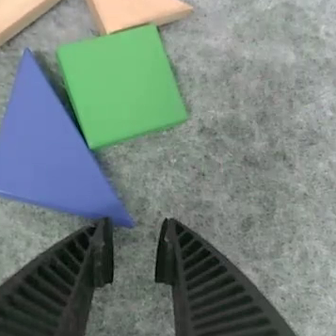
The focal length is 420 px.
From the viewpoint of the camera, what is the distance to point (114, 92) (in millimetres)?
141

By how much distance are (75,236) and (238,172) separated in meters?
0.070

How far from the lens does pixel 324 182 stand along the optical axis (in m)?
0.170

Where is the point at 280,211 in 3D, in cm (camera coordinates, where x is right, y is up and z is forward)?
(4.2, -1.6, 16.3)

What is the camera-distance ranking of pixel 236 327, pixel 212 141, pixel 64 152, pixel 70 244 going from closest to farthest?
1. pixel 236 327
2. pixel 70 244
3. pixel 64 152
4. pixel 212 141

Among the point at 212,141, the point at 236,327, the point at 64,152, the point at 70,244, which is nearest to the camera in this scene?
the point at 236,327

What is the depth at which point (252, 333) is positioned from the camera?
86 millimetres

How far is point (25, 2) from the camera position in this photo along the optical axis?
0.138 meters

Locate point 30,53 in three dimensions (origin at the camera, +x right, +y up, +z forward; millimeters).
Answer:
(-45, 37, 137)

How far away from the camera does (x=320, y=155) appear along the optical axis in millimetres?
171

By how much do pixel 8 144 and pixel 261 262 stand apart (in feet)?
0.323

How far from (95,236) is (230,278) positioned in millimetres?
39

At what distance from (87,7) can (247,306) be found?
115 mm

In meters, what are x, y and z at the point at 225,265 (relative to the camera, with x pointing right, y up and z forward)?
(0.014, -0.024, 0.107)

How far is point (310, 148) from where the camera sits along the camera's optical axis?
0.558 feet

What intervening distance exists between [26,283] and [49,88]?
0.066m

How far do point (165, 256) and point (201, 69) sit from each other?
76mm

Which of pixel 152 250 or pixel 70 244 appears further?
pixel 152 250

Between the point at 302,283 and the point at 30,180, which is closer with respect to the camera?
the point at 30,180

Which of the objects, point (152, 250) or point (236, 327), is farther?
point (152, 250)

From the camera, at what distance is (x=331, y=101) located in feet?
0.575

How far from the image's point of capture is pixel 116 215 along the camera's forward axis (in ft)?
0.452

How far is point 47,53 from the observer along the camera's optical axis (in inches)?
5.72
